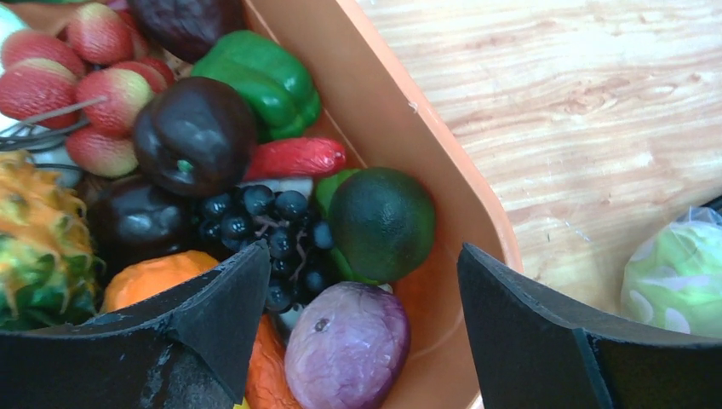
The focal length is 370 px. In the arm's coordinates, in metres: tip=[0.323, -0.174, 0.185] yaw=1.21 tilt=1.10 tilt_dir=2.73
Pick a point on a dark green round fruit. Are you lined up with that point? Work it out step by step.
Dark green round fruit: at (382, 215)
Where the gripper would land if lowered vertically: (358, 256)
Error right in the image ≈ 0.009 m
Error up in the image ≈ 0.017 m
Image right, in the arm's axes = (cos(yaw), sin(yaw)) = (cos(1.21), sin(1.21)) = (0.353, 0.936)
Image up, in the arm's axes = (-sin(yaw), cos(yaw)) = (-0.936, 0.353)
Move = error right × image right + error up × image up = 0.009 × (0.353, 0.936) + 0.017 × (-0.936, 0.353) = (-0.013, 0.014) m
Target = tip + move = (0.323, -0.174) + (-0.013, 0.014) = (0.310, -0.160) m
Distance to move = √((-0.013)² + 0.014²) = 0.019 m
Lined up (within 0.02 m)? 0.019 < 0.02, so yes
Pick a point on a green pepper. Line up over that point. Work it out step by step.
Green pepper: at (247, 61)
Where the gripper would land if lowered vertically: (358, 256)
Error right in the image ≈ -0.070 m
Error up in the image ≈ 0.122 m
Image right, in the arm's axes = (cos(yaw), sin(yaw)) = (cos(1.21), sin(1.21)) = (0.353, 0.936)
Image up, in the arm's axes = (-sin(yaw), cos(yaw)) = (-0.936, 0.353)
Move = error right × image right + error up × image up = -0.070 × (0.353, 0.936) + 0.122 × (-0.936, 0.353) = (-0.139, -0.022) m
Target = tip + move = (0.323, -0.174) + (-0.139, -0.022) = (0.184, -0.196) m
Distance to move = √((-0.139)² + (-0.022)²) = 0.141 m
Lined up before the move (within 0.02 m)? 0.141 ≥ 0.02, so no
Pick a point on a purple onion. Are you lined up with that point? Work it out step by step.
Purple onion: at (346, 353)
Where the gripper would land if lowered vertically: (358, 256)
Error right in the image ≈ -0.004 m
Error up in the image ≈ -0.048 m
Image right, in the arm's axes = (cos(yaw), sin(yaw)) = (cos(1.21), sin(1.21)) = (0.353, 0.936)
Image up, in the arm's axes = (-sin(yaw), cos(yaw)) = (-0.936, 0.353)
Move = error right × image right + error up × image up = -0.004 × (0.353, 0.936) + (-0.048) × (-0.936, 0.353) = (0.044, -0.021) m
Target = tip + move = (0.323, -0.174) + (0.044, -0.021) = (0.367, -0.195) m
Distance to move = √(0.044² + (-0.021)²) = 0.049 m
Lined up (within 0.02 m)? 0.049 ≥ 0.02, so no
